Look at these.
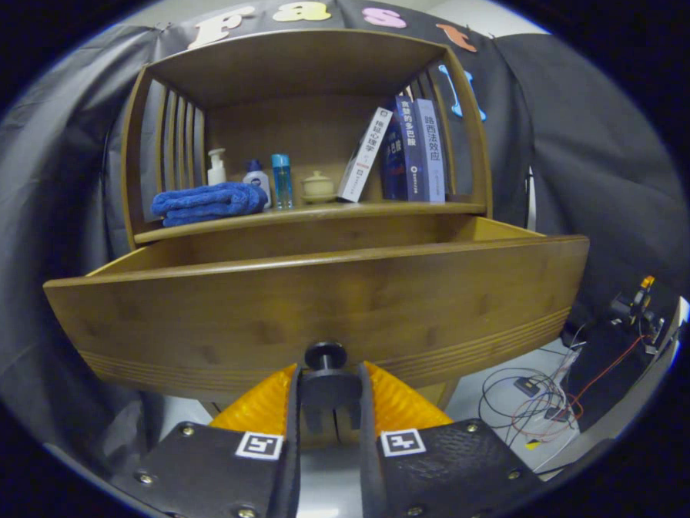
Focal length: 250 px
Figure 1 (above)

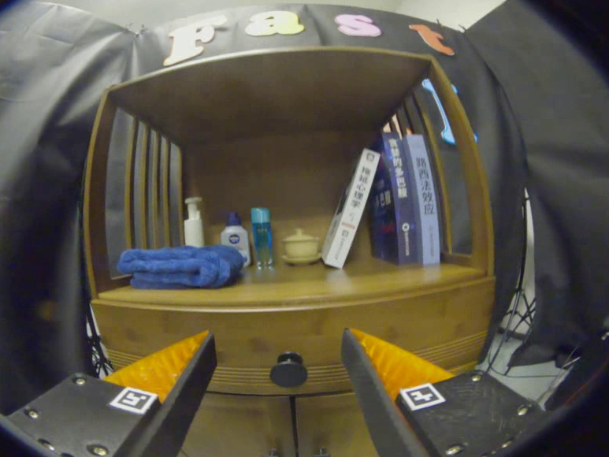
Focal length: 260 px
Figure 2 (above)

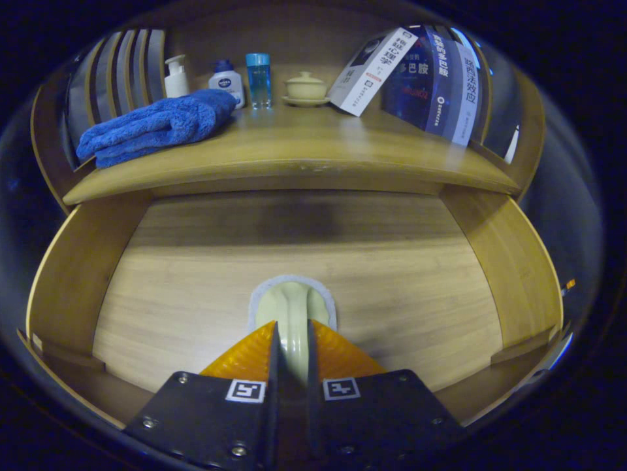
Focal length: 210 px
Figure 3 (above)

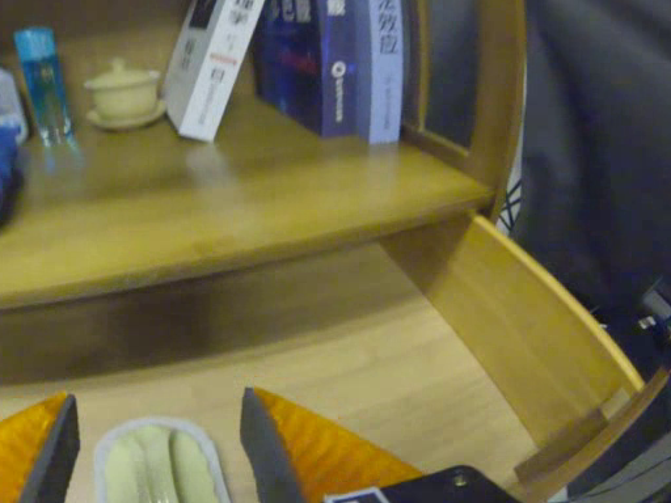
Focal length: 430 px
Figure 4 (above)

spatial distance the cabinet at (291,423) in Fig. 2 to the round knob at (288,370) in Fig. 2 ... 13.4 centimeters
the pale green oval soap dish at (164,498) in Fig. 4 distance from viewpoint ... 18.7 centimeters
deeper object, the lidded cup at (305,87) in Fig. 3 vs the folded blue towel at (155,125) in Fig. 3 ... the lidded cup
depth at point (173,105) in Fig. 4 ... 37.8 centimeters
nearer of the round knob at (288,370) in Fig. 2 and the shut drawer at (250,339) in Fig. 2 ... the round knob
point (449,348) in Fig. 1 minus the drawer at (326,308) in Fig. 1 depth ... 2.2 centimeters
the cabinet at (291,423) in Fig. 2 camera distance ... 24.3 centimeters
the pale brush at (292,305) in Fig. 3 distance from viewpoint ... 14.7 centimeters
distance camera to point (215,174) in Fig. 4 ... 30.3 centimeters
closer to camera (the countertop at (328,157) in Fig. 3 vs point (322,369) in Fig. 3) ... point (322,369) in Fig. 3
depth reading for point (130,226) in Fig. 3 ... 22.5 centimeters
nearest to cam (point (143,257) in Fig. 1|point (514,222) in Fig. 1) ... point (143,257) in Fig. 1
